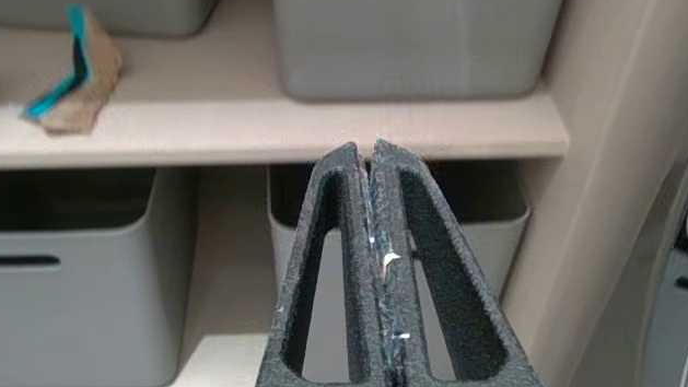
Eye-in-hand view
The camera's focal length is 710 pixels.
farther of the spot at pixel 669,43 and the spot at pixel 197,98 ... the spot at pixel 197,98
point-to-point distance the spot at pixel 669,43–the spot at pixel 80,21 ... 47.8 cm
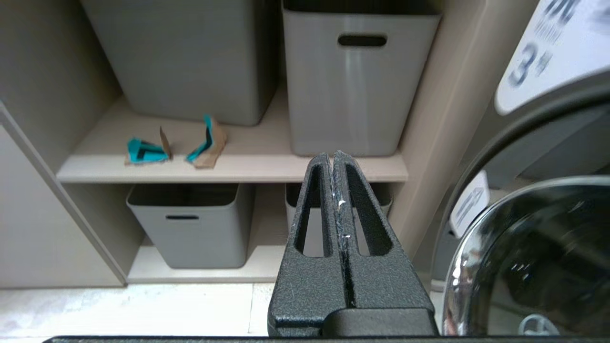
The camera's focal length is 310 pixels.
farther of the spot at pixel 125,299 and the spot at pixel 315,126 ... the spot at pixel 125,299
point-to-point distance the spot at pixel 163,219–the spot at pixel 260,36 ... 47.5 cm
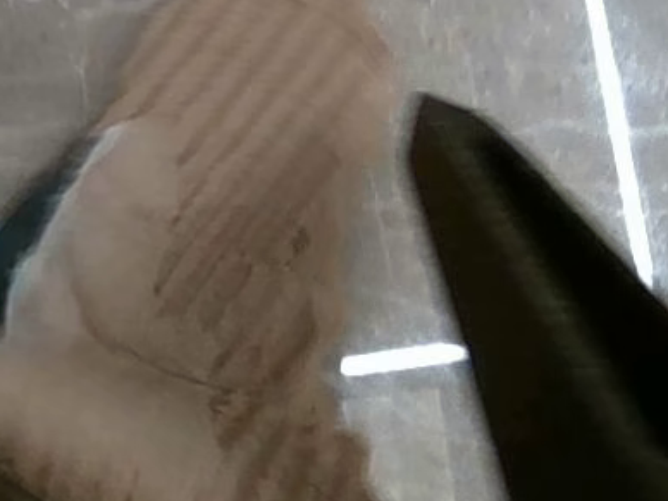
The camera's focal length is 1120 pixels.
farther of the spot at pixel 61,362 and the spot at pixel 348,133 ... the spot at pixel 348,133
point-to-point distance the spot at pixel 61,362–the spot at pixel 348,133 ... 4.8 cm
